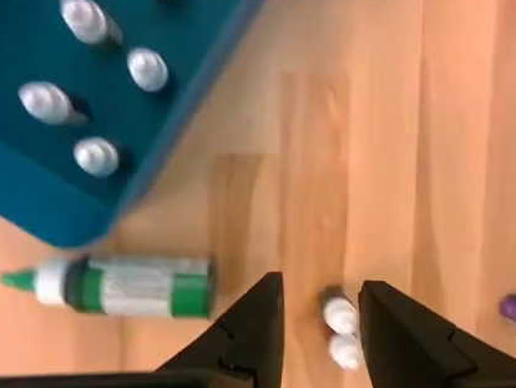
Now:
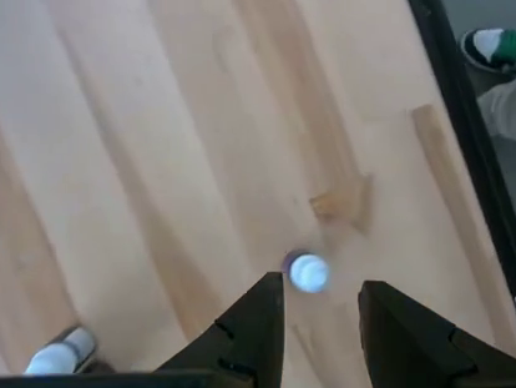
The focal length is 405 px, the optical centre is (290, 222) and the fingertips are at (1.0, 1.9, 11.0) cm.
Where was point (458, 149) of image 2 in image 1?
out of view
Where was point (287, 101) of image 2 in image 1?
out of view
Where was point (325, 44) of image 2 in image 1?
out of view
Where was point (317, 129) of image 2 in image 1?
out of view
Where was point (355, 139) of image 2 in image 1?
out of view
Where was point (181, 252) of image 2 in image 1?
[434, 261]
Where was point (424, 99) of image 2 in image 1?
out of view
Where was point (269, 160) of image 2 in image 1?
out of view
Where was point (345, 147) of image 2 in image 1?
out of view
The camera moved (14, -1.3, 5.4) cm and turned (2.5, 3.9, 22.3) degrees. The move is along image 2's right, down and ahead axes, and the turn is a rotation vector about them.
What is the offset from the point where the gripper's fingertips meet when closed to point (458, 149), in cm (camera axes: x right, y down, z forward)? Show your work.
In image 1: out of view, so can't triangulate
Estimated depth ≈ 24.2 cm
Right of the camera = (x − centre x) × depth ÷ focal length = (458 − 290) × 24.2 ÷ 405 = 10.0 cm
Down from the camera = (y − centre y) × depth ÷ focal length = (149 − 222) × 24.2 ÷ 405 = -4.4 cm
Offset = (right, down, depth) − fingertips = (10.0, -4.4, 24.2) − (1.0, 1.9, 11.0) = (9.0, -6.3, 13.2) cm
Between the fingers? no
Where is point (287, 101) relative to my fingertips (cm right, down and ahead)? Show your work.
In image 1: out of view, so can't triangulate
Estimated depth ≈ 22.4 cm
Right of the camera = (x − centre x) × depth ÷ focal length = (287 − 290) × 22.4 ÷ 405 = -0.2 cm
Down from the camera = (y − centre y) × depth ÷ focal length = (101 − 222) × 22.4 ÷ 405 = -6.7 cm
Offset = (right, down, depth) − fingertips = (-0.2, -6.7, 22.4) − (1.0, 1.9, 11.0) = (-1.2, -8.6, 11.4) cm
Between the fingers? no
